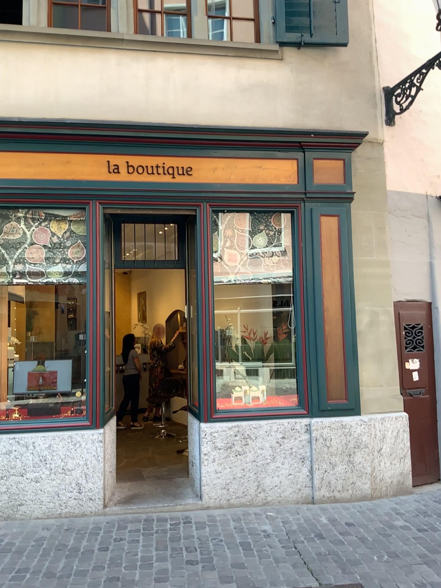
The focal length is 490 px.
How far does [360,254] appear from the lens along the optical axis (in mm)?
4984

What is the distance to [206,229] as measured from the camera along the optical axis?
4.77 m

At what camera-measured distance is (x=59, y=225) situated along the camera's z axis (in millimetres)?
4676

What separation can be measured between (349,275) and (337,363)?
0.87 meters

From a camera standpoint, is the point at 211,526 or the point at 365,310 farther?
the point at 365,310

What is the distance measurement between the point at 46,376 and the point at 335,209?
3284 millimetres

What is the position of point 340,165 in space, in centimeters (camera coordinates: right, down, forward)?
(120, -128, 495)

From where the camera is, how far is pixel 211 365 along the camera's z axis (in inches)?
185

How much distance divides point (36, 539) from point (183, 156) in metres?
3.52

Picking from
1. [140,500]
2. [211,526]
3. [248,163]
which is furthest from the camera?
[248,163]

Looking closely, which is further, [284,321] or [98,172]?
[284,321]

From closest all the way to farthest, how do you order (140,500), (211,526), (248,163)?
(211,526), (140,500), (248,163)

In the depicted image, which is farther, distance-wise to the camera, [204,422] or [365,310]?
[365,310]

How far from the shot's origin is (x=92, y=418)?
4441 millimetres

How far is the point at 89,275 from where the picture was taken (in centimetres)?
452

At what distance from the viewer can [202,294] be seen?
4.71m

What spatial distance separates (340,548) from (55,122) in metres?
4.31

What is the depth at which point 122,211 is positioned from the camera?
4.69 meters

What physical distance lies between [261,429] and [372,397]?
3.84 ft

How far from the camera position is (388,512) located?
4359mm

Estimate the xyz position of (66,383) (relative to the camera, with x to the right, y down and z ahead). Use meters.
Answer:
(-1.51, 0.89, 4.78)

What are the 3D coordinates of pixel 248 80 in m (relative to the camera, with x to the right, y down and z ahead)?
(0.27, -2.16, 4.99)

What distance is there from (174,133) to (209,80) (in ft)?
2.43
